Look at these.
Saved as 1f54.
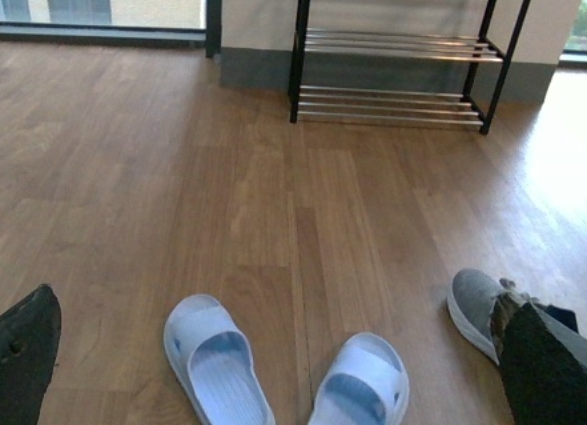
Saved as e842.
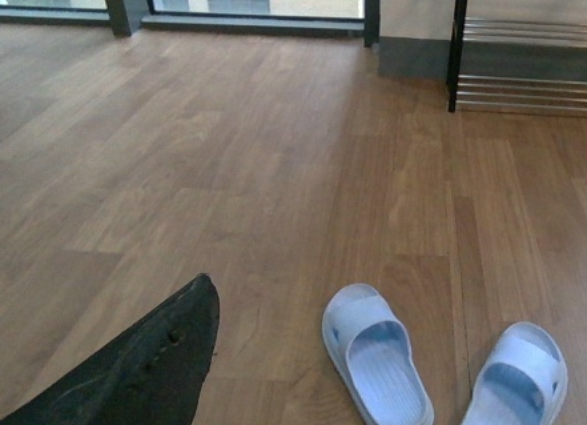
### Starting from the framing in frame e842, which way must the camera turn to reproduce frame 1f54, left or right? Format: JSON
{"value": "right"}

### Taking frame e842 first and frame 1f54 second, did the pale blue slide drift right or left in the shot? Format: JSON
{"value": "left"}

